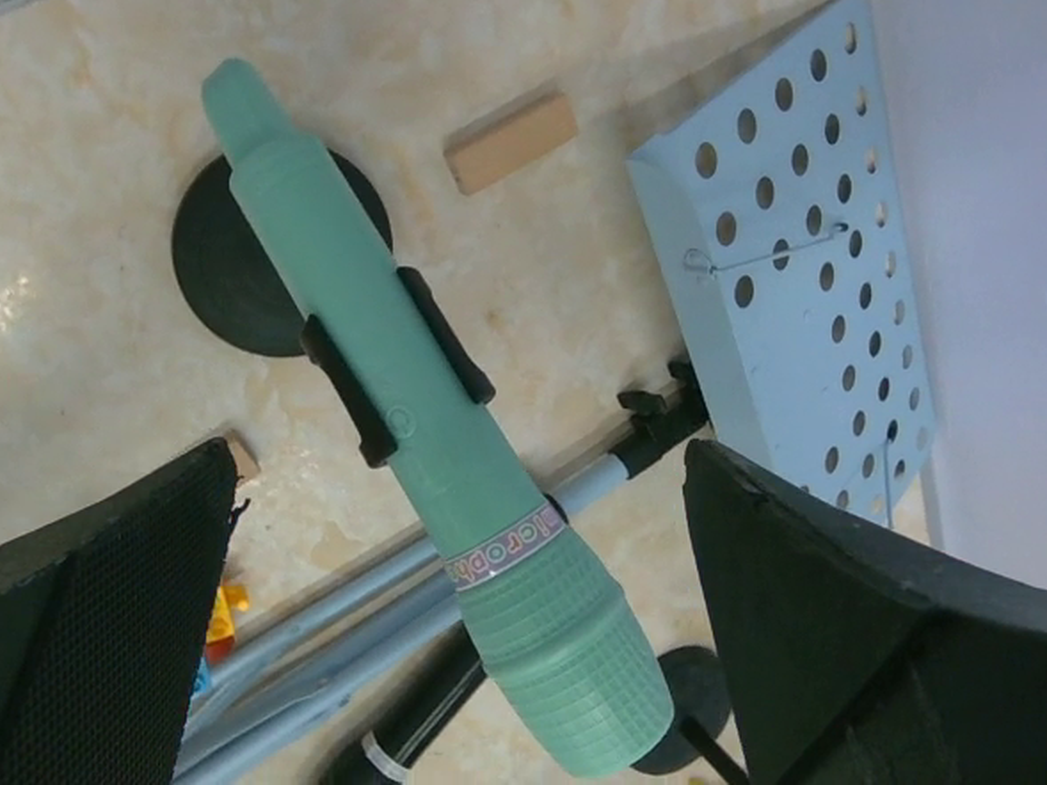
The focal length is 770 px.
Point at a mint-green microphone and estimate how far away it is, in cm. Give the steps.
Location: (566, 650)
Opposite edges: (363, 449), (486, 380)
Size in the image = sqrt((486 - 363)**2 + (449 - 380)**2) = 141 px
Real size ~ 4.0 cm
Depth = focal length * real size / size in the image = 770 * 4.0 / 141 = 21.8 cm
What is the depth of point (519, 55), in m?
0.42
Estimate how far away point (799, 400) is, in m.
0.51
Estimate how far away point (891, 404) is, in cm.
60.1
